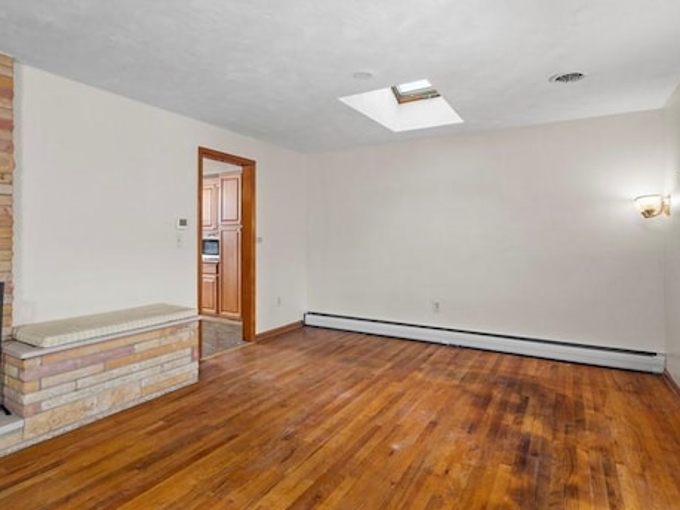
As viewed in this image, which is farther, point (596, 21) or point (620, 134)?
point (620, 134)

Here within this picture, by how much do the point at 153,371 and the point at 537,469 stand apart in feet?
8.79

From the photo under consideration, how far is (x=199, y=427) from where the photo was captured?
2837 millimetres

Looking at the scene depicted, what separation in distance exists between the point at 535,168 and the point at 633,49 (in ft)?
6.65

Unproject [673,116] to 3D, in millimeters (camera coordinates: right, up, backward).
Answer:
(2860, 1215, -3944)

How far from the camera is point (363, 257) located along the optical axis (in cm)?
587

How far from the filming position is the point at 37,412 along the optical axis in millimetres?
2506

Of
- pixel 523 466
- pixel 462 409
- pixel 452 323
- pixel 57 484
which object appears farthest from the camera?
pixel 452 323

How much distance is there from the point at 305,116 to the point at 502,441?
3172 mm

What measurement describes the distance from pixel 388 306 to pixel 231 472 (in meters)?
3.65

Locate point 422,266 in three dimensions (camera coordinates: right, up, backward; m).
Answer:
(1.02, -0.13, -5.50)

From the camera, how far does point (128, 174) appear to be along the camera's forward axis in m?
3.51

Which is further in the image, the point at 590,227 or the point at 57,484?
the point at 590,227

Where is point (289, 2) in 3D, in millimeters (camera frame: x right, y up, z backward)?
(-264, 1305, -2098)

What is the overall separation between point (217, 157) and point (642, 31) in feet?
12.2

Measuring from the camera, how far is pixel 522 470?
2547 mm

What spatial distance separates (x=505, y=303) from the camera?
200 inches

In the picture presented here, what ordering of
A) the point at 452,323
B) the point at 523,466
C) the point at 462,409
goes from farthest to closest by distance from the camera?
the point at 452,323
the point at 462,409
the point at 523,466

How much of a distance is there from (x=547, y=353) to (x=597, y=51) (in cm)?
308

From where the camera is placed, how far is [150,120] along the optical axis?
3704 mm

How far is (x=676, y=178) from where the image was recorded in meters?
3.89

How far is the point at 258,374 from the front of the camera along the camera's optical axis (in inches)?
155

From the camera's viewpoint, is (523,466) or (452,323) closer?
(523,466)
